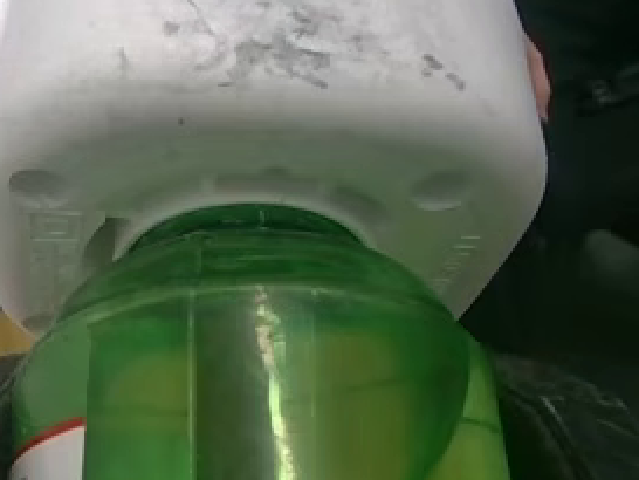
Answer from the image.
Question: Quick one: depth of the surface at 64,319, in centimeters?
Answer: 7 centimeters

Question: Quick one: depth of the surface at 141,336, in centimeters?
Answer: 6 centimeters

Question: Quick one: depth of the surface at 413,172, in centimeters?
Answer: 8 centimeters

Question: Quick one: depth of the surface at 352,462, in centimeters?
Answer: 6 centimeters

